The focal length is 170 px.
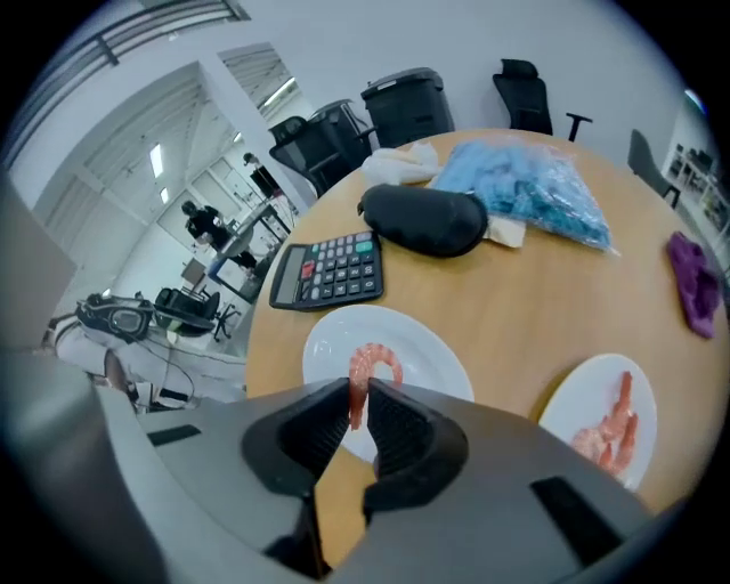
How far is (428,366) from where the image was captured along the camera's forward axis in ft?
0.429

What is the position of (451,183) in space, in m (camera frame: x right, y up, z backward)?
(0.122, 0.152, -0.192)

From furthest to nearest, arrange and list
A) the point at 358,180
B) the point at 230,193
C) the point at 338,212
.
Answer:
1. the point at 230,193
2. the point at 358,180
3. the point at 338,212

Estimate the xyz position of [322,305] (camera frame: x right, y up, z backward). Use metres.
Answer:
(-0.044, -0.011, -0.198)

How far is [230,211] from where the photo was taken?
3.972 m

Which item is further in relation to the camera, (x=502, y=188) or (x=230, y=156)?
(x=230, y=156)

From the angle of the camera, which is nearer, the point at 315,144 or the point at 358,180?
the point at 358,180

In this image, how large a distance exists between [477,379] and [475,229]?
0.129m

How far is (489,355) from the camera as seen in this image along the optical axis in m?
0.121

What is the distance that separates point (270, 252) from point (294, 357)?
2.627 metres

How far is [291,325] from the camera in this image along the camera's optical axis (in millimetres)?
232

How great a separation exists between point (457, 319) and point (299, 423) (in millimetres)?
150

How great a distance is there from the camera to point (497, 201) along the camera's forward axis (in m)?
0.156

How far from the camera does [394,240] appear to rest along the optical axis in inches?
8.22

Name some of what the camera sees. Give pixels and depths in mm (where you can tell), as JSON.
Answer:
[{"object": "black calculator", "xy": [330, 270], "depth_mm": 220}, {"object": "pink curled shrimp", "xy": [368, 368]}, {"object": "round yellow wooden table", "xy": [536, 307]}]

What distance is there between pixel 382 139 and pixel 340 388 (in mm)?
1636

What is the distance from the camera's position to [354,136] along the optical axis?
1242 mm

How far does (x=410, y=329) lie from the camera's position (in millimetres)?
149
